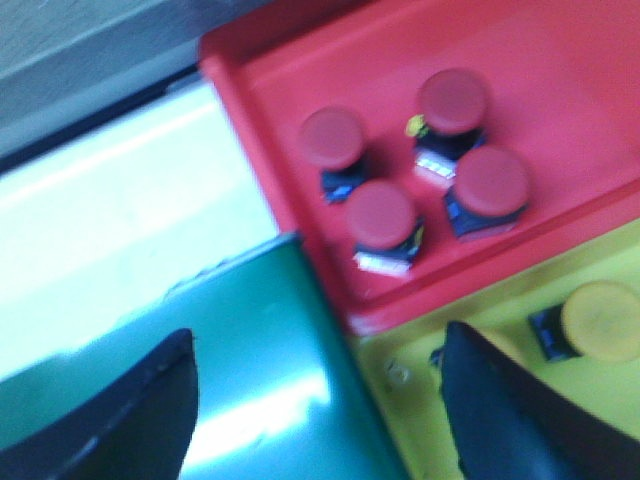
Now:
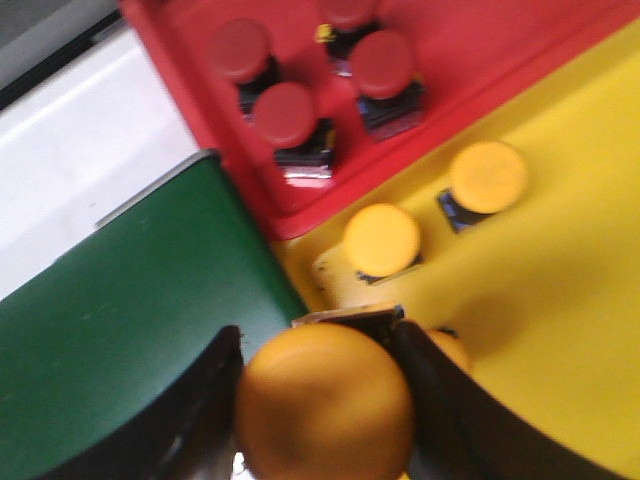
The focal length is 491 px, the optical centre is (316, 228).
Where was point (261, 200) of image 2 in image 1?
[334, 288]
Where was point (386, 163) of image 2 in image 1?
[479, 274]
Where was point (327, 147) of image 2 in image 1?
[414, 246]
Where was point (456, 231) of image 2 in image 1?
[548, 358]
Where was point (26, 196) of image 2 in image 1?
[83, 234]
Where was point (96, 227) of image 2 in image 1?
[163, 299]
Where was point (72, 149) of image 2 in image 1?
[139, 193]
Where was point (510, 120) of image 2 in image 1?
[618, 246]
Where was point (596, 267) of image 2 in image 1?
out of view
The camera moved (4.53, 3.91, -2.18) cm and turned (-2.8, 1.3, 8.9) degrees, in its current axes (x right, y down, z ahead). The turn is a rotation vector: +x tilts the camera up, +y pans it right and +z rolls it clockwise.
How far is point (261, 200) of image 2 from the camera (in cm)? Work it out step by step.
In image 1: (334, 288)
Lens distortion: small
Without the rotation = (334, 288) rotated by (2.8, -1.3, -8.9) degrees = (330, 261)
Parallax in x = 330 − 261 = 69 px
Pixels from centre = 330 − 316 = 14 px
Depth = (focal length × move right − pixels from centre × move ahead) ÷ parallax = (491 × 4.53 − 14 × (-2.18)) ÷ 69 = (2224.23 − (-30.52)) ÷ 69 = 2254.75 ÷ 69 = 32.7 cm
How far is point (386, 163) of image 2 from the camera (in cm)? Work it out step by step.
In image 1: (479, 274)
Lens distortion: small
Without the rotation = (479, 274) rotated by (2.8, -1.3, -8.9) degrees = (470, 225)
Parallax in x = 470 − 386 = 84 px
Pixels from centre = 470 − 316 = 154 px
Depth = (focal length × move right − pixels from centre × move ahead) ÷ parallax = (491 × 4.53 − 154 × (-2.18)) ÷ 84 = (2224.23 − (-335.72)) ÷ 84 = 2559.95 ÷ 84 = 30.5 cm
